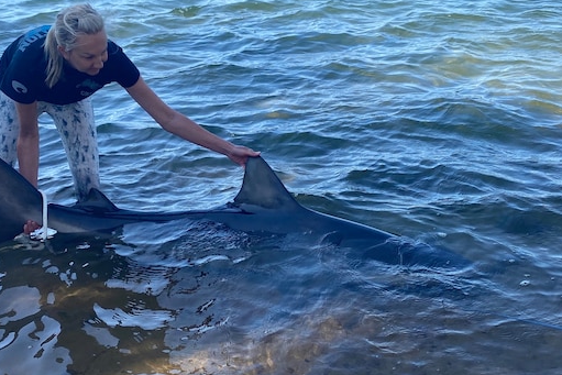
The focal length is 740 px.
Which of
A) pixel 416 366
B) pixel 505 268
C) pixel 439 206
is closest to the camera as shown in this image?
pixel 416 366

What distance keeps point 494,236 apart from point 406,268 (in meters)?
0.98

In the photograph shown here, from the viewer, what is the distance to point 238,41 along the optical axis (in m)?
12.7

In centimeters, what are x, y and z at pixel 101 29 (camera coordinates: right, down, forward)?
(-117, -103, 484)

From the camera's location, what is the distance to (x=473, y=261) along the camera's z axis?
562 cm

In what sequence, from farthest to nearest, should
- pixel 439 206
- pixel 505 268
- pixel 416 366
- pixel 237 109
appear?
pixel 237 109
pixel 439 206
pixel 505 268
pixel 416 366

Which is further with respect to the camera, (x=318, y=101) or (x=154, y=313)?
(x=318, y=101)

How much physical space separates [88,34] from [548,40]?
29.4 ft

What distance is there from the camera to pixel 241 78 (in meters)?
10.6

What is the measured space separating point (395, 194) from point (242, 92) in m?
3.75

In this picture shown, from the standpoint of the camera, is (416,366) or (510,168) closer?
(416,366)

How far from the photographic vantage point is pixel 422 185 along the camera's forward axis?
7037mm

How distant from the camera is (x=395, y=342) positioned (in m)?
4.69

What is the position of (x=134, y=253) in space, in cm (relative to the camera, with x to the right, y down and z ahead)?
(-115, 52, 588)

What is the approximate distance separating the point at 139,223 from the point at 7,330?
139 cm

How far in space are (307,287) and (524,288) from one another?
1526 millimetres

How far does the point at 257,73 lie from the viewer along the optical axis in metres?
10.8

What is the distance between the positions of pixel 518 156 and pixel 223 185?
3.00 m

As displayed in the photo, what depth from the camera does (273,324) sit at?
16.2 feet

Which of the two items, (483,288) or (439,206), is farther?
(439,206)

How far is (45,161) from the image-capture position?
802 cm

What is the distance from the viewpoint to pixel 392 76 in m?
10.3

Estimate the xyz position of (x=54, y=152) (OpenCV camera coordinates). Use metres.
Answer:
(-2.52, -0.39, 8.31)
